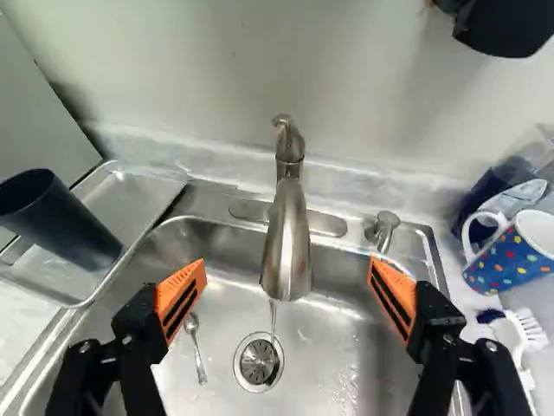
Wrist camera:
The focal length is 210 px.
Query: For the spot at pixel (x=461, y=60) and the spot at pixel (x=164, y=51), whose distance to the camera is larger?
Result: The spot at pixel (x=164, y=51).
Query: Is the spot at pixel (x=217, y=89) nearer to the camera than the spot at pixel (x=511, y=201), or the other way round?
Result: The spot at pixel (x=511, y=201).
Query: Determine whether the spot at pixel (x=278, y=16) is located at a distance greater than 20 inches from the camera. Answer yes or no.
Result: No.
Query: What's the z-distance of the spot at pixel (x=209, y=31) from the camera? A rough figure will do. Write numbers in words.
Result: Twelve inches.
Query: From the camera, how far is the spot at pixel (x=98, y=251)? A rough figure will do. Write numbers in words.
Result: Fourteen inches.
